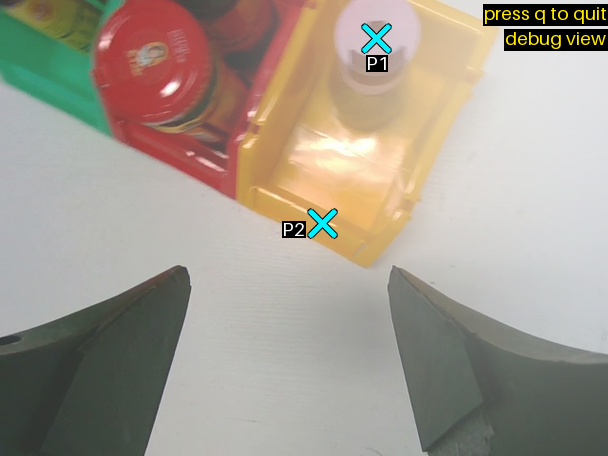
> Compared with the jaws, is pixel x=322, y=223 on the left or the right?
right
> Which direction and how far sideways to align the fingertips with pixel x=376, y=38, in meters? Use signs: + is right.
0.046
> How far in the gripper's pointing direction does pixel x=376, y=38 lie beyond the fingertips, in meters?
0.133
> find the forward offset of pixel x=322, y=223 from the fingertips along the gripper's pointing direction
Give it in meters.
0.102
